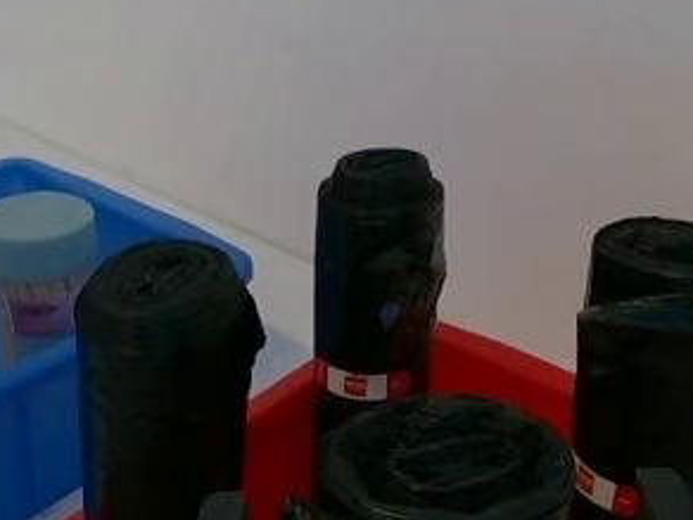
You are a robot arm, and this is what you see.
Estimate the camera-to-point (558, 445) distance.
~6.8 inches
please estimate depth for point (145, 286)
~8.4 inches
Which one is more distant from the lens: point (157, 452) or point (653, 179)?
point (653, 179)
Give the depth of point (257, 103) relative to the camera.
~21.7 inches
